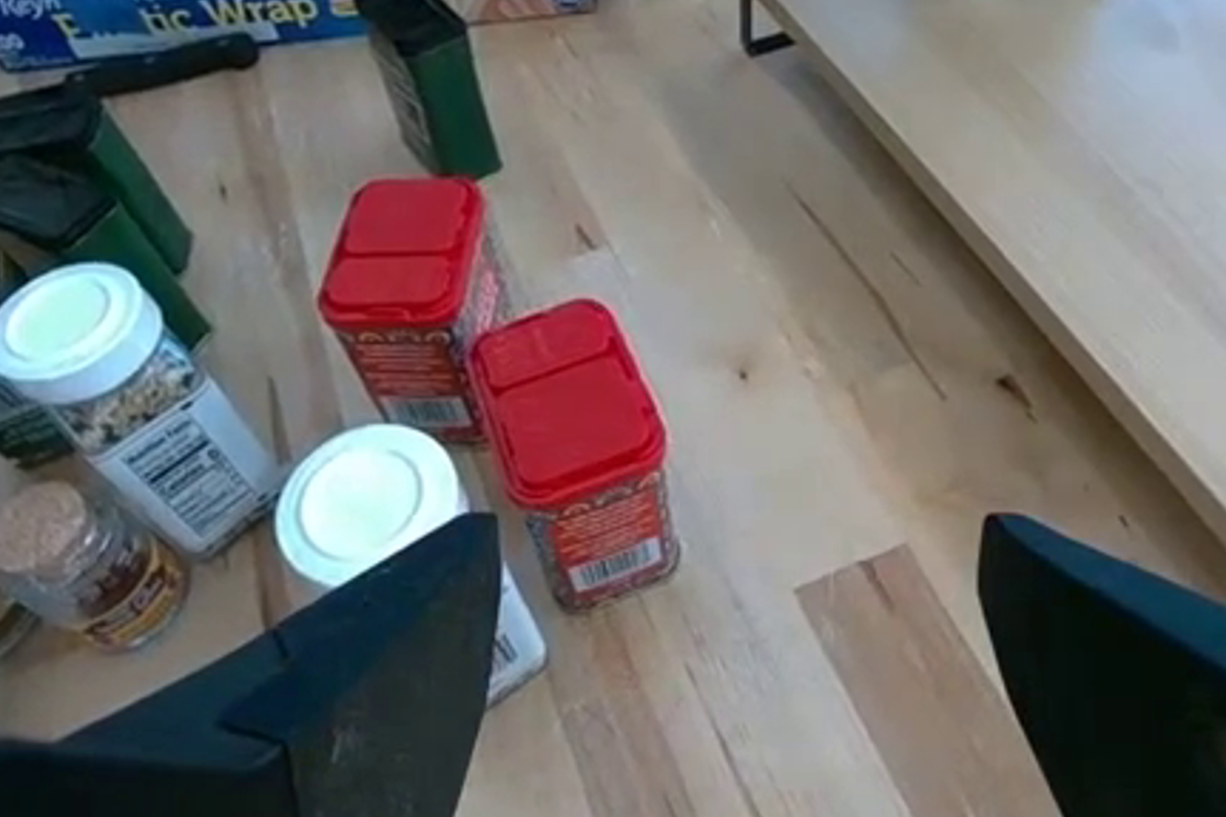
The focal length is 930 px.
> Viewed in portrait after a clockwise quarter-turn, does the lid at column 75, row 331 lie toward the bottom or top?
top
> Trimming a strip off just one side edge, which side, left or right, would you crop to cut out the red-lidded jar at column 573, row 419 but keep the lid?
right
